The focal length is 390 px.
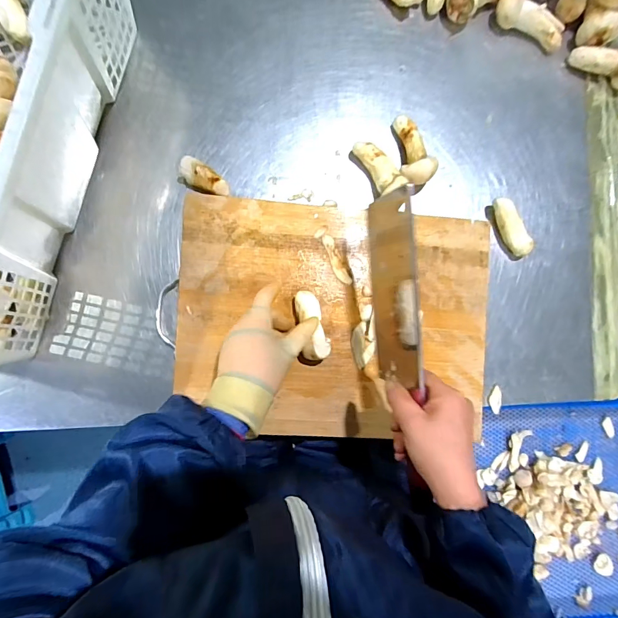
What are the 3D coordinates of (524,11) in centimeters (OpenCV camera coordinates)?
(27.3, -37.2, 53.6)

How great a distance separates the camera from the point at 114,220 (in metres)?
0.472

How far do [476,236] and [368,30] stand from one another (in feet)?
0.974

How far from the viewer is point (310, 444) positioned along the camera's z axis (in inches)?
19.14

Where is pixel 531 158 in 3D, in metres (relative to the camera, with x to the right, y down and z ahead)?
(0.293, -0.194, 0.534)

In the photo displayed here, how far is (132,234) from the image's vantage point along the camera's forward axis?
1.550 feet

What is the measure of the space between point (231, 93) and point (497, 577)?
0.572m

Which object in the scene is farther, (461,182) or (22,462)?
(22,462)

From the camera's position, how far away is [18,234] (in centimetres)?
37.3

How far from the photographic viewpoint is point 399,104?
52.7 cm

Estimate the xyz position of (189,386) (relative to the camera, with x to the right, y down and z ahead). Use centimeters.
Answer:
(-14.0, 9.2, 44.4)

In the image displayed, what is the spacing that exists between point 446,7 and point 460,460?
0.559m

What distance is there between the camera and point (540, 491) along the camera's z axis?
0.607 metres

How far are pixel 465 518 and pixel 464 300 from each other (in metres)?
0.270

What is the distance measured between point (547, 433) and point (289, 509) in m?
0.610

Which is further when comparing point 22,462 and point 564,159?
point 22,462

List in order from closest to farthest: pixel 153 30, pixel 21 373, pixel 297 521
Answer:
pixel 297 521 < pixel 21 373 < pixel 153 30

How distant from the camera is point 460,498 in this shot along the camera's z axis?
0.979ft

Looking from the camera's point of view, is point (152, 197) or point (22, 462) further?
point (22, 462)

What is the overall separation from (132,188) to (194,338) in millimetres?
193

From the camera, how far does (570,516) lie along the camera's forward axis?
0.612m

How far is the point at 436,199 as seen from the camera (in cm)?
51.9

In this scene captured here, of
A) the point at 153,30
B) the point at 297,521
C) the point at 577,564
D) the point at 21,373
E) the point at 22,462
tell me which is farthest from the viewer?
the point at 22,462
